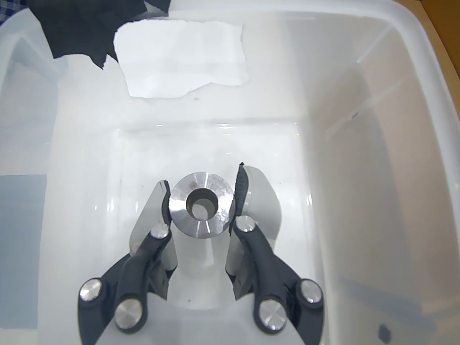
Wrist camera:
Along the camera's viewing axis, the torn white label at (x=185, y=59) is 4.2 inches out.
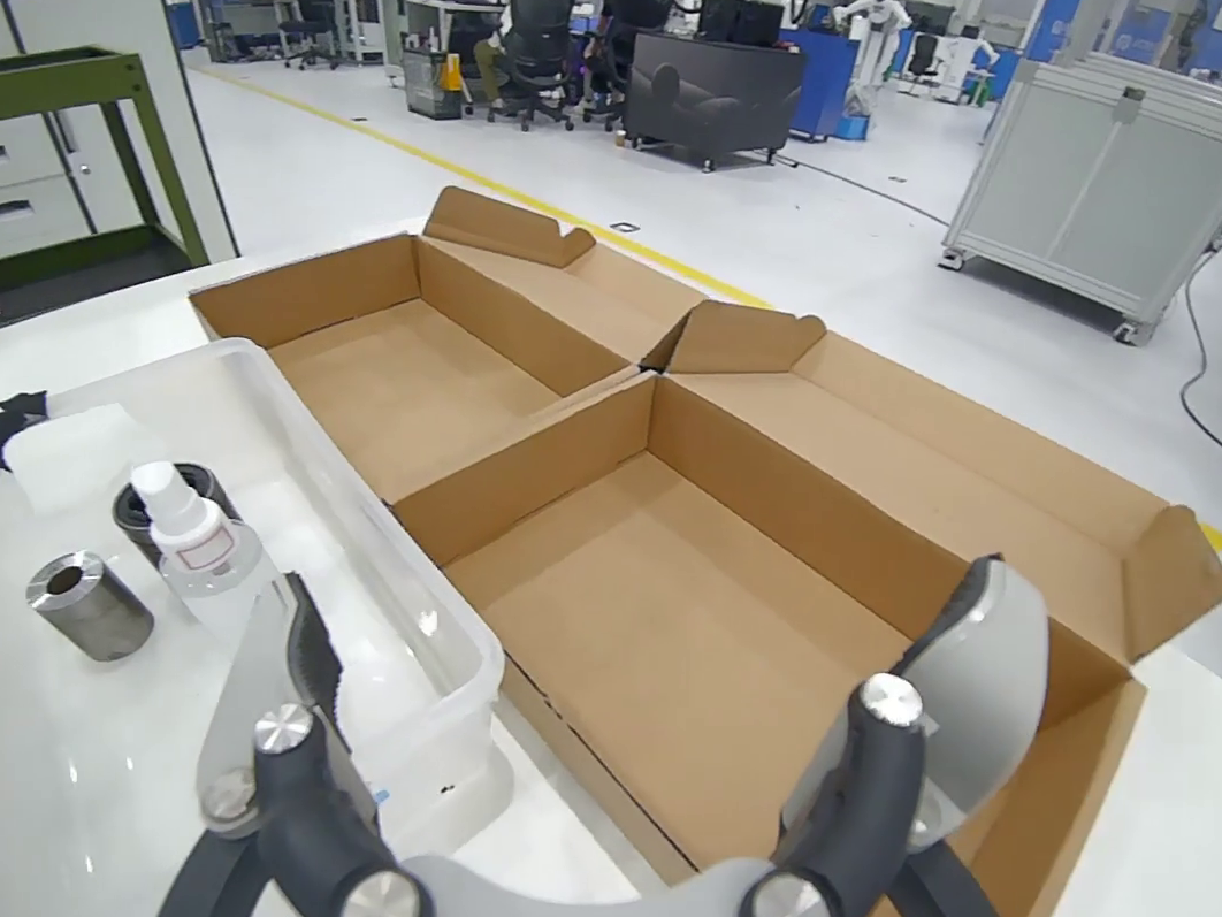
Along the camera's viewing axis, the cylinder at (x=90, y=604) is 10.8 inches out.
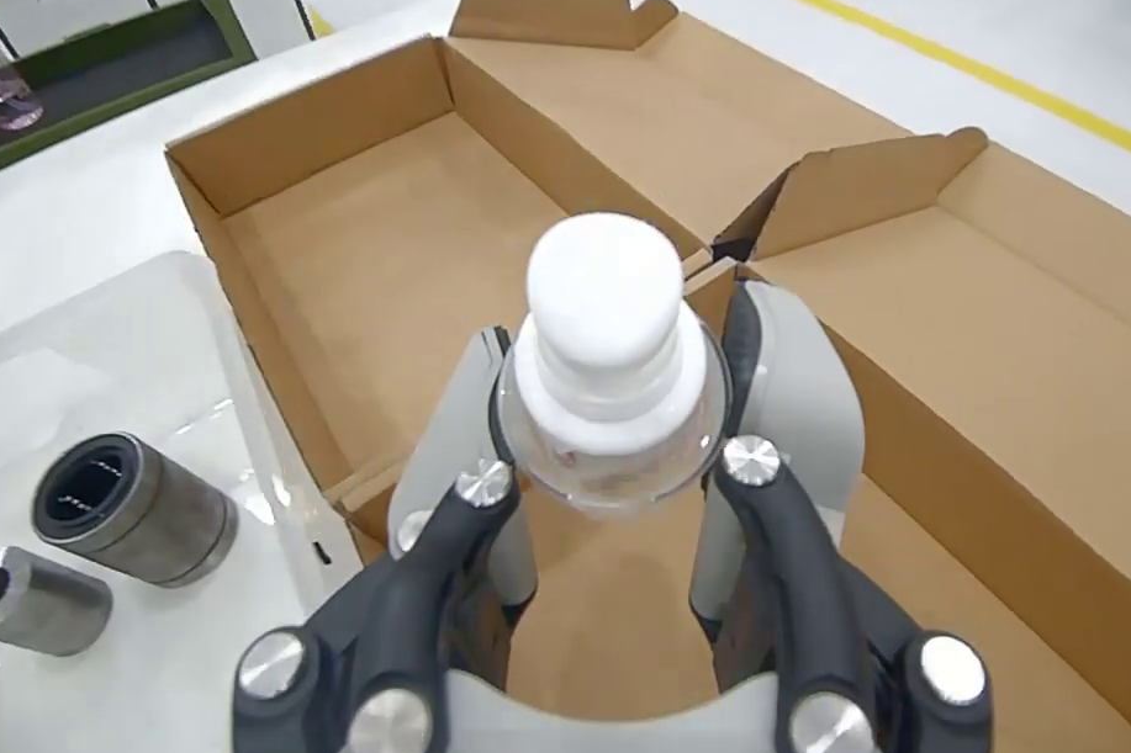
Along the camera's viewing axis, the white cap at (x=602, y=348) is 2.9 inches out.
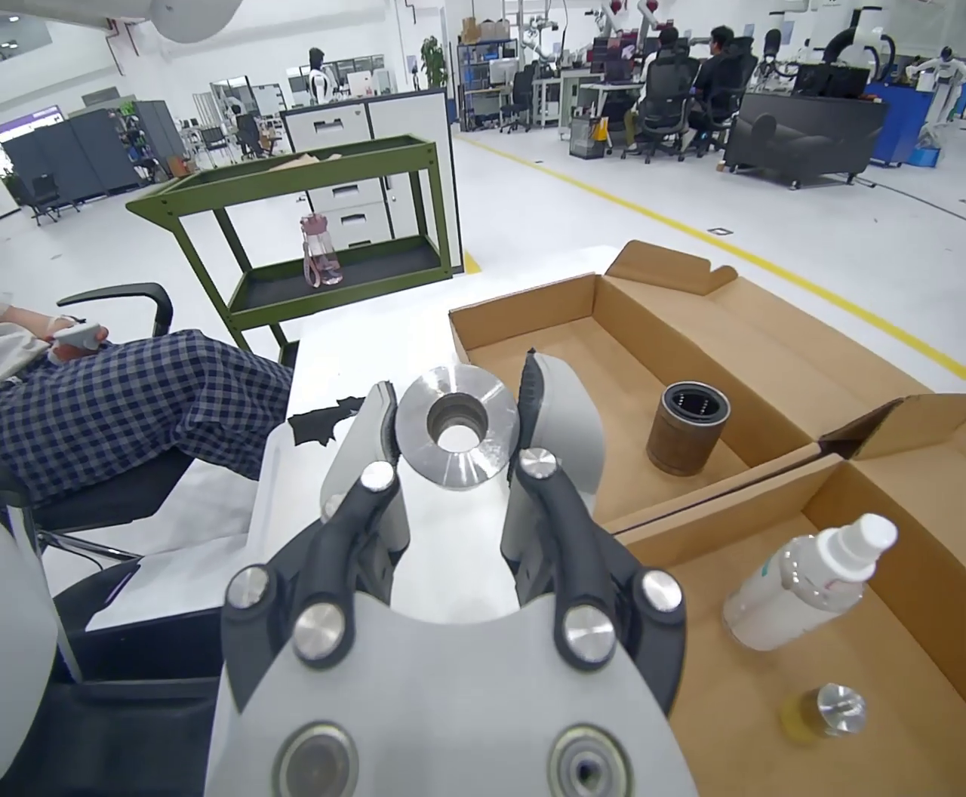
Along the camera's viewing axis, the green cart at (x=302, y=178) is 31.4 inches out.
